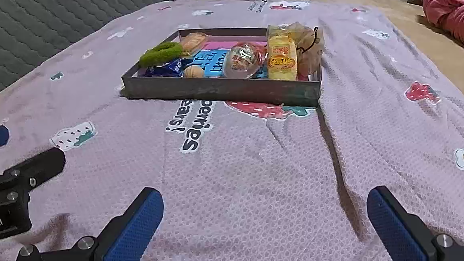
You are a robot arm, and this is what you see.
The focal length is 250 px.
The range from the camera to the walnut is 34.7cm.
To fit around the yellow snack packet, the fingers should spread 3.9cm.
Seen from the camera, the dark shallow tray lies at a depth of 32.7cm.
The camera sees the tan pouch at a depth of 34.1cm.
